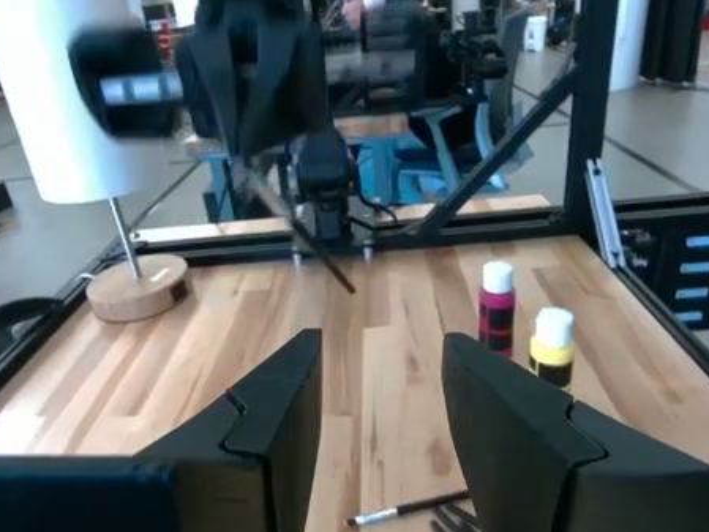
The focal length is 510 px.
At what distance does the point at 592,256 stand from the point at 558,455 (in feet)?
2.292

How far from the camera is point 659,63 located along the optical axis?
16.682 feet

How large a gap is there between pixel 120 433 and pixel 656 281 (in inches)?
29.45

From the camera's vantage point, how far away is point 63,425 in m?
0.490

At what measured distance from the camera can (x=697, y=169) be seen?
10.333 ft

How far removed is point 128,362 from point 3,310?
0.206 m

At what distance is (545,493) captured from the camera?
0.065 m

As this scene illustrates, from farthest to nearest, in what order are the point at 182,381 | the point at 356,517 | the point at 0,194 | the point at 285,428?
the point at 0,194, the point at 182,381, the point at 356,517, the point at 285,428

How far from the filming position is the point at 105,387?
1.770ft

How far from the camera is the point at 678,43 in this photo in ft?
16.119

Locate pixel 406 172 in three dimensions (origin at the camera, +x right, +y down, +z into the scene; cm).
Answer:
(19.8, -35.7, 197.8)

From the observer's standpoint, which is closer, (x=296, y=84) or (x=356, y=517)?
(x=296, y=84)

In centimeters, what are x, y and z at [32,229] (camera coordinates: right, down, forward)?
(-243.0, -27.4, 375.9)

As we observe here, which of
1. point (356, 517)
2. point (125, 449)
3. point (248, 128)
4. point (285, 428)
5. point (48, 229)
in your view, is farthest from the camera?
point (48, 229)

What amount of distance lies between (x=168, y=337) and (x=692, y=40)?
5829 mm

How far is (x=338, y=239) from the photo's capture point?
2.535 feet

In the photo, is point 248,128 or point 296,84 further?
point 296,84

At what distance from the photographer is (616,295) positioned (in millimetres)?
603

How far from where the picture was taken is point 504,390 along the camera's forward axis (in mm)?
78

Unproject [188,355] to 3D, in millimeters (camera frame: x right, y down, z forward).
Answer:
(-191, 103, 580)

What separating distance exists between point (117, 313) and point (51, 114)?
25.4cm

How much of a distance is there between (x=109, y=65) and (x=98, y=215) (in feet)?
13.396

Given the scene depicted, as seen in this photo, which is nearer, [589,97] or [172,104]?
[172,104]
